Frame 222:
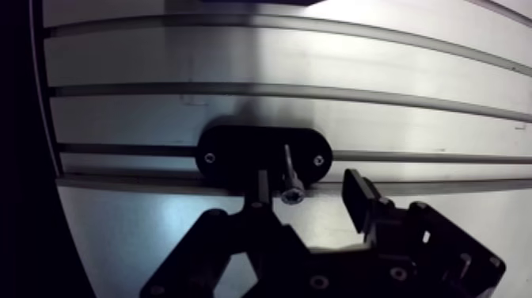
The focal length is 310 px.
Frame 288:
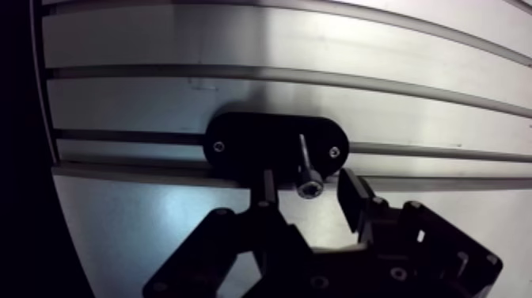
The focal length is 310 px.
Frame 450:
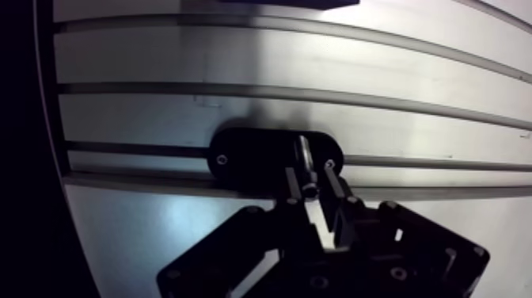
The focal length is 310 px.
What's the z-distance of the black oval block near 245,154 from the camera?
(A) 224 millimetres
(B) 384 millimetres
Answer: (A) 224 millimetres
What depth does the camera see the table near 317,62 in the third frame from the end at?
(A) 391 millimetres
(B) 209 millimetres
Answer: (B) 209 millimetres
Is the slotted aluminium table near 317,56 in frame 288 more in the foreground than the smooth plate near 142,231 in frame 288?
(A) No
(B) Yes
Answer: (B) Yes
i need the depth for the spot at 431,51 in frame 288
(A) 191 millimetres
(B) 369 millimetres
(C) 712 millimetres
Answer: (A) 191 millimetres
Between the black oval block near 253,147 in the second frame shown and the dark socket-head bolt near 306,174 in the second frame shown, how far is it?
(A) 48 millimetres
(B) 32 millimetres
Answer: (A) 48 millimetres
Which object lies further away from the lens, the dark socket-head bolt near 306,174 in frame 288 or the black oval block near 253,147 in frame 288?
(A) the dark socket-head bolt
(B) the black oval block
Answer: (B) the black oval block
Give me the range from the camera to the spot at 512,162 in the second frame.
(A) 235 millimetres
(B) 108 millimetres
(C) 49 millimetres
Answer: (A) 235 millimetres
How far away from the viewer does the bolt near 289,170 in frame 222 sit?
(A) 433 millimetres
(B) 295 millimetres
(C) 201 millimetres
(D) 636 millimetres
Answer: (C) 201 millimetres
